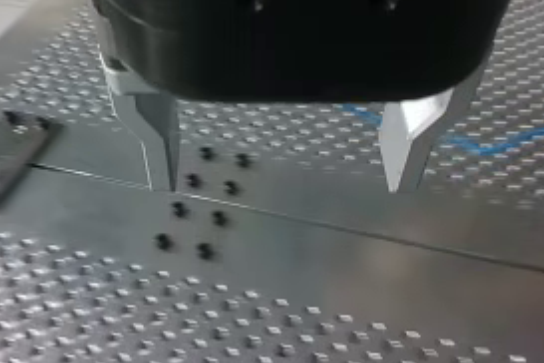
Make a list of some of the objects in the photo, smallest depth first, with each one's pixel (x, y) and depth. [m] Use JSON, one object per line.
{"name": "black bolt", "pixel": [206, 252], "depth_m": 0.407}
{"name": "black bolt", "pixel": [180, 210], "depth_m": 0.432}

